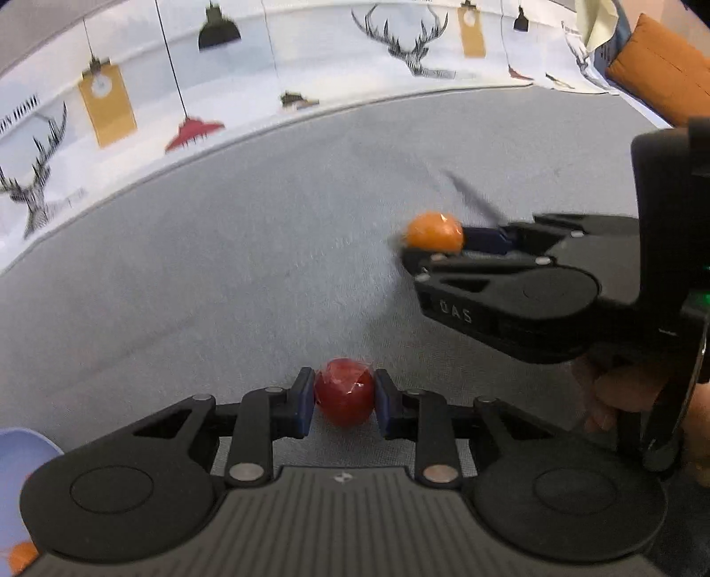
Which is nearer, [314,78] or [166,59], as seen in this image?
[166,59]

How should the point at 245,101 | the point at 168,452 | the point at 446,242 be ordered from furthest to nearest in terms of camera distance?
1. the point at 245,101
2. the point at 446,242
3. the point at 168,452

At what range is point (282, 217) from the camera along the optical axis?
25.2 cm

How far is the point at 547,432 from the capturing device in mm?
71

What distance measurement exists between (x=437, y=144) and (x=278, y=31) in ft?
0.915

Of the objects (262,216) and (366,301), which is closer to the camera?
(366,301)

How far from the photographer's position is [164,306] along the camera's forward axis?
0.208 m

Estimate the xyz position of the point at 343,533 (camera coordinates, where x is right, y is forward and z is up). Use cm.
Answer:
(-0.1, 4.5, -3.9)

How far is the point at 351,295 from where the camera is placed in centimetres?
20.9

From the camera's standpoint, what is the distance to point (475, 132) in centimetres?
32.8

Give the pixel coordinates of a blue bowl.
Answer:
[22,448]

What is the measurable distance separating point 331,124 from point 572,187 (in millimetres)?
275

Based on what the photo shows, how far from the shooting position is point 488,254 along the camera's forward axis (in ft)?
0.666

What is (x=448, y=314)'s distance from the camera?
0.137 meters

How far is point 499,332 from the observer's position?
11.2 cm

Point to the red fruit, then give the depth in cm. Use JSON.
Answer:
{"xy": [345, 391], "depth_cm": 13.0}

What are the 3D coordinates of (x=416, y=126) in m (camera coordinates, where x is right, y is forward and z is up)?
(0.078, 0.331, 0.191)

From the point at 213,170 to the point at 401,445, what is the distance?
29.7 centimetres

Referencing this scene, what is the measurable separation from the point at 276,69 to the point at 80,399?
17.53 inches
